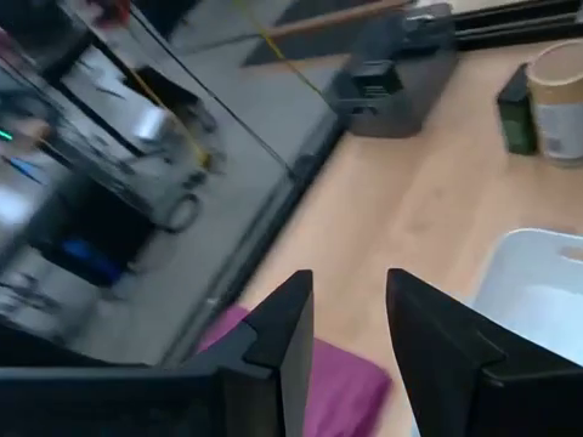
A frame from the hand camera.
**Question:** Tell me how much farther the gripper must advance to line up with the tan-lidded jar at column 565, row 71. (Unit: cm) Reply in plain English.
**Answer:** Moving straight along its axis, the tool tip reaches the level of the tan-lidded jar at column 565, row 71 after 27.2 centimeters.

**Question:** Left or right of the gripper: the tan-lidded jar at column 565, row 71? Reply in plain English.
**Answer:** To line up with the tan-lidded jar at column 565, row 71, the gripper must shift right.

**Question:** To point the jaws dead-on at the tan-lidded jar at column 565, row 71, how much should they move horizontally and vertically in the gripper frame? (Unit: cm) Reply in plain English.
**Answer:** To center the tan-lidded jar at column 565, row 71 on the tool axis, the gripper moves 21.5 centimeters right and 6.4 centimeters up.

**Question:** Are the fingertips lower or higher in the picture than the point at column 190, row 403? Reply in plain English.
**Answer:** The fingertips are higher in the picture.

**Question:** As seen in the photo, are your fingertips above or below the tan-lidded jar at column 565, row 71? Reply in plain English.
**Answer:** In the photo, the fingertips are below the tan-lidded jar at column 565, row 71.

